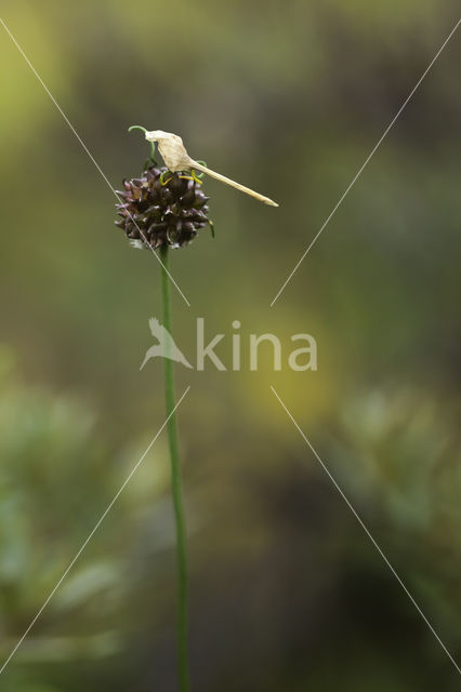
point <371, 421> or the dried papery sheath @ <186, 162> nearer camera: the dried papery sheath @ <186, 162>
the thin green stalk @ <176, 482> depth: 31.0 cm
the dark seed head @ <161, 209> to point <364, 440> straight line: 14.7 cm
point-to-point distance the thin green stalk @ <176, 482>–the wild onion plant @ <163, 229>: 7.0 cm
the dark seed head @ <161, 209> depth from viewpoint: 32.3 cm
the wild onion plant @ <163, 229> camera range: 32.1 cm
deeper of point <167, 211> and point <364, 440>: point <364, 440>
